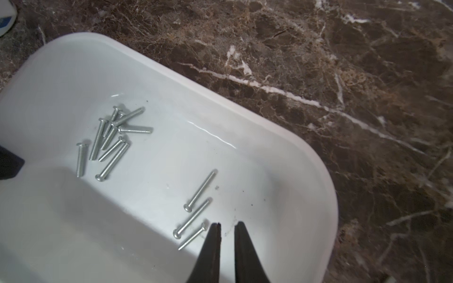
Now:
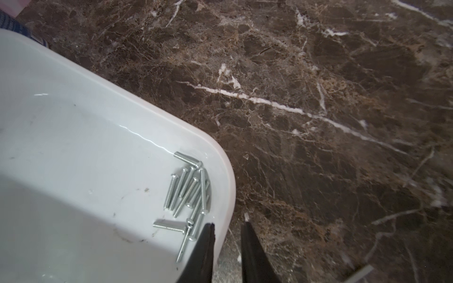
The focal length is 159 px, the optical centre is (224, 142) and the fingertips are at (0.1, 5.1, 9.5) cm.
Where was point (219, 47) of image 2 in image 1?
[227, 26]
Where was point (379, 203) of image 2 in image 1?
[394, 204]
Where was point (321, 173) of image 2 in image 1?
[338, 171]
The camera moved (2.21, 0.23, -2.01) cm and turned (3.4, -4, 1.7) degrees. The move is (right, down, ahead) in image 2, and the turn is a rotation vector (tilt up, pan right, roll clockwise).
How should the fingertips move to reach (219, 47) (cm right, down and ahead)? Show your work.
In image 1: (227, 26)
Lens distortion: small
With the camera's turn undone = (227, 26) rotated by (-3.4, 4, -1.7) degrees = (235, 39)
Shift in x = 235 - 219 = 16 px
Pixels from centre = 235 - 224 = 11 px
Depth = (focal length * move right - pixels from centre * move ahead) / shift = (159 * 2.21 - 11 * (-2.01)) / 16 = (351.39 - (-22.11)) / 16 = 373.5 / 16 = 23.3 cm
Right of the camera ≈ -0.8 cm
Down from the camera ≈ -12.9 cm
Offset = (right, down, depth) - fingertips = (-0.8, -12.9, 23.3) - (0.1, 5.1, 9.5) = (-0.9, -18.0, 13.8) cm
Between the fingers? no
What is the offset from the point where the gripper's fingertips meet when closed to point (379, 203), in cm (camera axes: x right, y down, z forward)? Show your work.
In image 1: (394, 204)
Lens distortion: small
With the camera's turn undone = (394, 204) rotated by (-3.4, 4, -1.7) degrees = (427, 215)
Shift in x = 427 - 379 = 48 px
Pixels from centre = 427 - 224 = 203 px
Depth = (focal length * move right - pixels from centre * move ahead) / shift = (159 * 2.21 - 203 * (-2.01)) / 48 = (351.39 - (-408.03)) / 48 = 759.42 / 48 = 15.8 cm
Right of the camera ≈ 15.4 cm
Down from the camera ≈ 5.7 cm
Offset = (right, down, depth) - fingertips = (15.4, 5.7, 15.8) - (0.1, 5.1, 9.5) = (15.3, 0.6, 6.3) cm
Between the fingers? no
